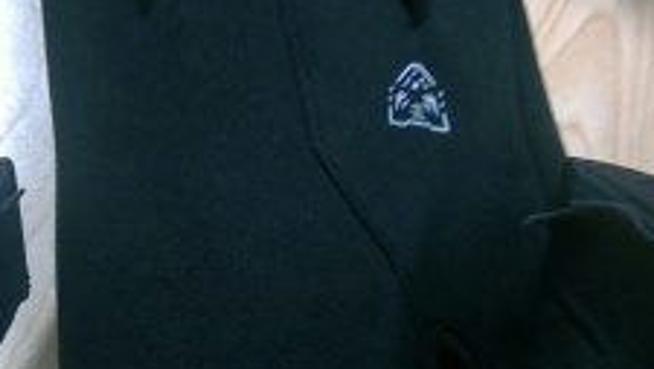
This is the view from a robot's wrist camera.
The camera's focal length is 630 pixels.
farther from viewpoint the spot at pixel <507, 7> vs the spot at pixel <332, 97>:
the spot at pixel <507, 7>
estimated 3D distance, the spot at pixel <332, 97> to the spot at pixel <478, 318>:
47 mm
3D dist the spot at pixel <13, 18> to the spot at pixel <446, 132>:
93 mm
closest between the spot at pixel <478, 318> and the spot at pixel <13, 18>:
the spot at pixel <478, 318>
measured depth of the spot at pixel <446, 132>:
120 mm
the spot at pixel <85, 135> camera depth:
107 mm
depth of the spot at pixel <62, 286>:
97 mm
